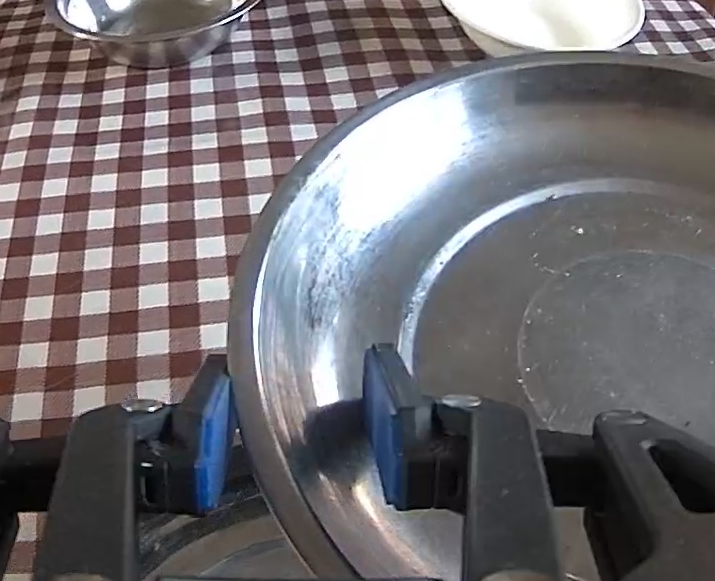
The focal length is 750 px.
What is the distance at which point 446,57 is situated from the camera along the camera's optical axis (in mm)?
514

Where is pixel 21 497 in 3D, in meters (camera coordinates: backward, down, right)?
(-0.091, 0.029, -0.045)

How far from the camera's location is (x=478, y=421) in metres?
0.098

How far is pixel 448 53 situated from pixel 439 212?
34.8 cm

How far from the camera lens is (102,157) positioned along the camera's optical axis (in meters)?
0.430

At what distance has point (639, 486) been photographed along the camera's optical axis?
8.1cm

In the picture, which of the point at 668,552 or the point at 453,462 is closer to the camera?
the point at 668,552

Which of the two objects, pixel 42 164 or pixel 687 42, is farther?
pixel 687 42

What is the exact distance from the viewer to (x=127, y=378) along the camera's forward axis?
0.330 meters

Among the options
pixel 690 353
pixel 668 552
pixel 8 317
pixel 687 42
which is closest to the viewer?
pixel 668 552

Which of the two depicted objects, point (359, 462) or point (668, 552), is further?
point (359, 462)

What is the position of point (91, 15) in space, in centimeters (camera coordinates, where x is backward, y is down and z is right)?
(-50.3, -20.3, -19.9)

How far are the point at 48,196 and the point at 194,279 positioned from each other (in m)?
0.115

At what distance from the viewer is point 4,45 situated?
20.10 inches

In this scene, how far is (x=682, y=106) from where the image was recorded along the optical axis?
0.702 feet

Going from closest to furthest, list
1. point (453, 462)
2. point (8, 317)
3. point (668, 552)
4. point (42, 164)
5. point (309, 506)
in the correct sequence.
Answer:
point (668, 552) < point (453, 462) < point (309, 506) < point (8, 317) < point (42, 164)

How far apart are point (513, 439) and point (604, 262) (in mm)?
120

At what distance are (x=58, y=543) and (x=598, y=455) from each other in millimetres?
68

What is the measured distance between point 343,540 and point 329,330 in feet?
0.190

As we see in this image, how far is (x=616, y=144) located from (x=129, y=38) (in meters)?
0.343

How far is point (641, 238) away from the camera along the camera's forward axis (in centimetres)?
20.4

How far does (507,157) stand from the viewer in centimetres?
21.4

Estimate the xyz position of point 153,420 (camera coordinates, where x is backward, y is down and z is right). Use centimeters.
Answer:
(-10.5, 2.0, -3.0)
